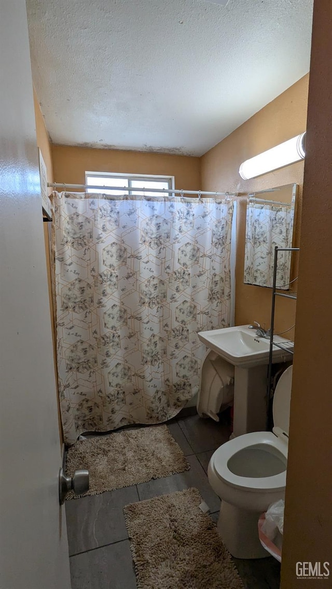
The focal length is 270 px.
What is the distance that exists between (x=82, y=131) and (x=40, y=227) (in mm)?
1877

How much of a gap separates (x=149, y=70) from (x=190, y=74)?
0.23 metres

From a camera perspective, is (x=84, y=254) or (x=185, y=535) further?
(x=84, y=254)

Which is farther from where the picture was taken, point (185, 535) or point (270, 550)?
point (185, 535)

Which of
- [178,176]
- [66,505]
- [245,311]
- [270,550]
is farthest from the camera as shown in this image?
[178,176]

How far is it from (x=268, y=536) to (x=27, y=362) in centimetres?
120

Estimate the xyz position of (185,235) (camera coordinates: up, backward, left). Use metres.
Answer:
(0.49, -2.20, -0.16)

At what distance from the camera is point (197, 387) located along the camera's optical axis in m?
2.41

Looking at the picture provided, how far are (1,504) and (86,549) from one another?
1546 millimetres

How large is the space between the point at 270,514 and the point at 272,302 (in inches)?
39.2

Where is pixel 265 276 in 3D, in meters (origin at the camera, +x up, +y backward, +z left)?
(0.13, -1.95, -0.73)

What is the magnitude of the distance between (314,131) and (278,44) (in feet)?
3.75

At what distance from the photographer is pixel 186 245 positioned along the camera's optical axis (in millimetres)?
2215

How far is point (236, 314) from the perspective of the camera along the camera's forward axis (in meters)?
2.40

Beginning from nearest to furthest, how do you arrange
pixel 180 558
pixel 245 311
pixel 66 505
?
pixel 180 558, pixel 66 505, pixel 245 311

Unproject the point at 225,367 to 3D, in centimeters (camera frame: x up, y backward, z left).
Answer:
(-58, -211, -47)

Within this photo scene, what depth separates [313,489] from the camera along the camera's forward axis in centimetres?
62

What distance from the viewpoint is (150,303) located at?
219 cm

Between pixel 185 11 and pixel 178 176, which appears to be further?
pixel 178 176

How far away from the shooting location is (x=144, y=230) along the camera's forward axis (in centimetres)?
210

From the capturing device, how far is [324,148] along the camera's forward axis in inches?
22.2

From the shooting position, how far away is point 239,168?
2119mm

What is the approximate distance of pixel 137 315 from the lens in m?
2.17
